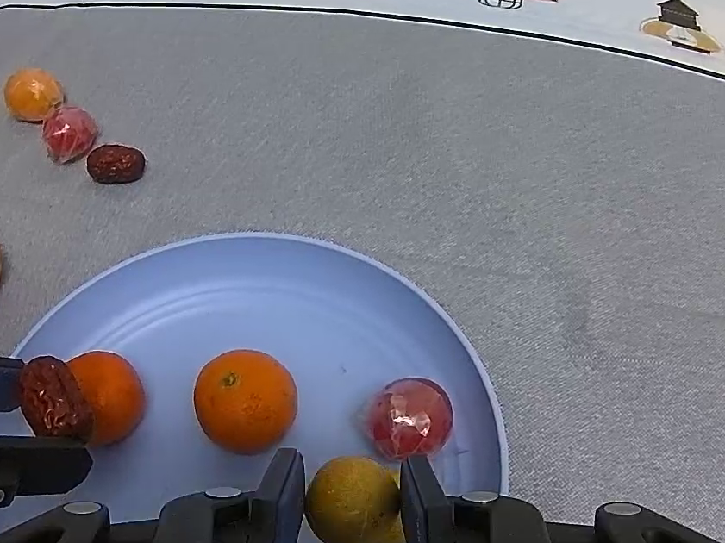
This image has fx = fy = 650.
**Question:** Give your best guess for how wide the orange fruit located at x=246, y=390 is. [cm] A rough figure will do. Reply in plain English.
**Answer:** In reality, the orange fruit located at x=246, y=390 is 4 centimetres wide.

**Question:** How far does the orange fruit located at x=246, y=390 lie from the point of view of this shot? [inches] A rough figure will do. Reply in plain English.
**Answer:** Seen from the camera, the orange fruit located at x=246, y=390 lies at a depth of 9 inches.

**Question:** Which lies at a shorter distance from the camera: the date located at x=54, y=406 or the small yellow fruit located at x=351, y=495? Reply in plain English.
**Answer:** Between the date located at x=54, y=406 and the small yellow fruit located at x=351, y=495, the lens is nearest to the small yellow fruit.

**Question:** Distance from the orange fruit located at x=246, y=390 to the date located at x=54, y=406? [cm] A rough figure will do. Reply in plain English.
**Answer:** The 3D distance between the date located at x=54, y=406 and the orange fruit located at x=246, y=390 comes to 7 centimetres.

